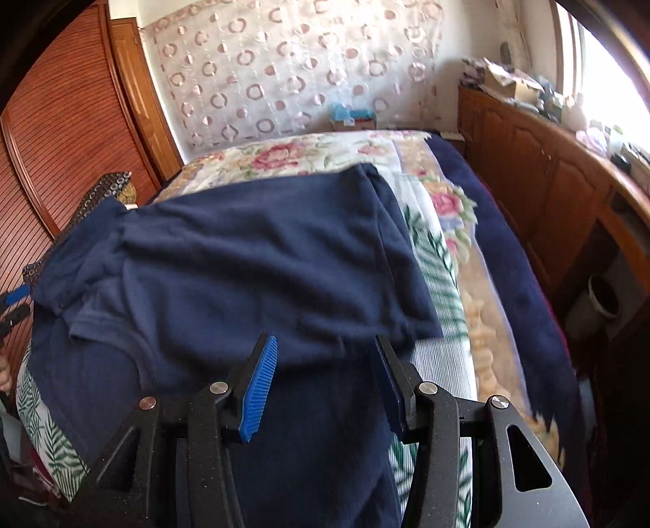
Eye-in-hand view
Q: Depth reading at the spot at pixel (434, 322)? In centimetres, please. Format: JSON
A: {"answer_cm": 15.0}
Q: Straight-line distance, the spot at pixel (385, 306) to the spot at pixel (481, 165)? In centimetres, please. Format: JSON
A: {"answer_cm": 177.1}
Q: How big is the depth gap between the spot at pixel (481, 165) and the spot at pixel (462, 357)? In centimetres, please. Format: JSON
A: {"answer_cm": 120.7}
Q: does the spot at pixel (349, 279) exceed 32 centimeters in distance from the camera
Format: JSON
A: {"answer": false}
